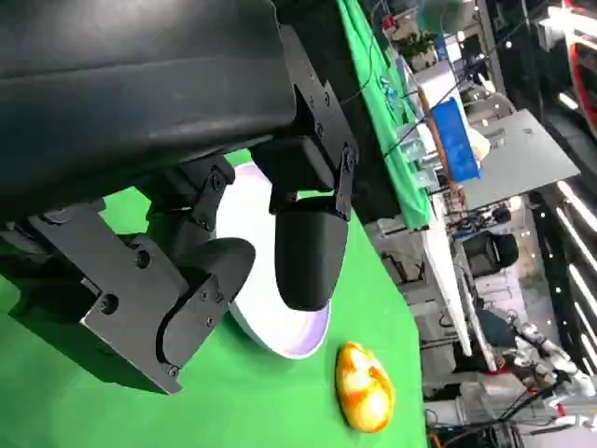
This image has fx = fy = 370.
Input: Which is nearest the camera out of the plate near (271,330) and point (479,27)?
Output: the plate near (271,330)
Input: Which is nearest the camera out of point (531,26) and point (225,431)?
Output: point (225,431)
Input: Which is nearest the camera out of point (451,429) and point (561,120)?
Output: point (451,429)
Input: Which is nearest the camera out of point (543,212) and point (355,51)?
Output: point (355,51)
Input: Could you work out the distance between point (531,26) and the plate near (271,330)? No need to be exact.
Output: about 6.5 metres
Input: How much is the distance from point (451,429) to point (479,27)? No need to be exact.
Output: about 5.0 metres
